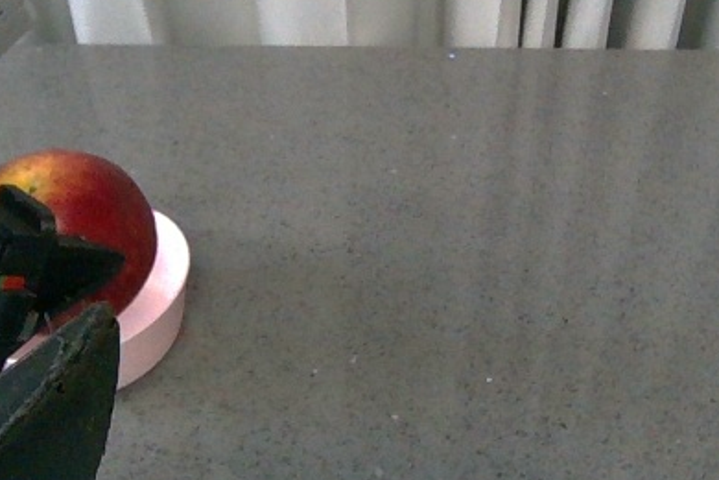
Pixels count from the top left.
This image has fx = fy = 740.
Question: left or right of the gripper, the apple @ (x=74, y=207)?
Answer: Pretty sure it's left.

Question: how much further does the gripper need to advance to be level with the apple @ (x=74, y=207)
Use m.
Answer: About 0.178 m along the axis.

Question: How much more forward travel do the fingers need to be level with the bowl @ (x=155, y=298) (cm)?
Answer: Roughly 21.8 cm.

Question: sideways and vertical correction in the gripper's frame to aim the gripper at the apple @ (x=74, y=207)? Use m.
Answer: Go 0.128 m left and 0.101 m down.

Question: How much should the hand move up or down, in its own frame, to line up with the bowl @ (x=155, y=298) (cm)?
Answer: Move 18.4 cm down.

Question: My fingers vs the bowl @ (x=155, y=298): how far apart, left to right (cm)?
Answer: About 11.6 cm left.

